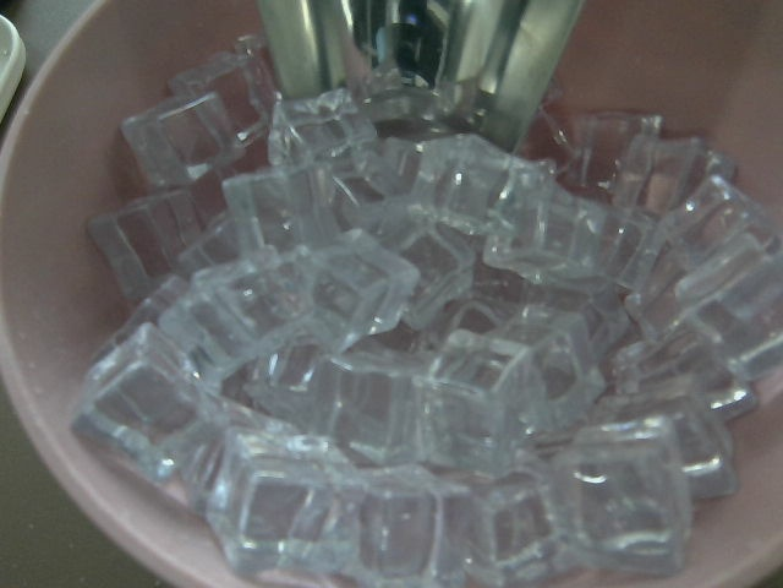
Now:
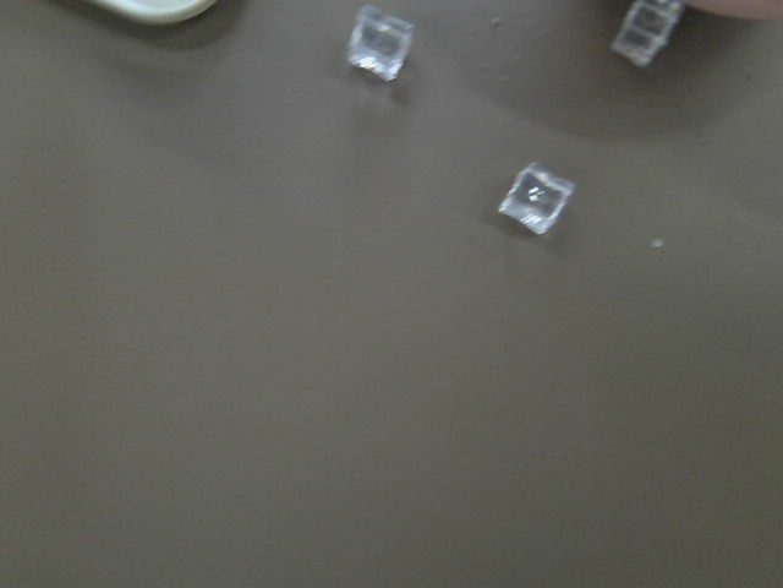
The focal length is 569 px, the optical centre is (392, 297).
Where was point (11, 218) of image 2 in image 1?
out of view
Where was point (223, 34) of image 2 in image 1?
out of view
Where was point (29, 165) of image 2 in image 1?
out of view
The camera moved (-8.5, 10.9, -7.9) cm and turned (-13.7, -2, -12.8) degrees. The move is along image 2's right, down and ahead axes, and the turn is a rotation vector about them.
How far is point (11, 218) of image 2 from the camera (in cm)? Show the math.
Match in image 1: out of view, so can't triangulate
Depth ≈ 27.5 cm
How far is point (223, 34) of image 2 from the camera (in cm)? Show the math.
Match in image 1: out of view, so can't triangulate
Depth ≈ 28.9 cm
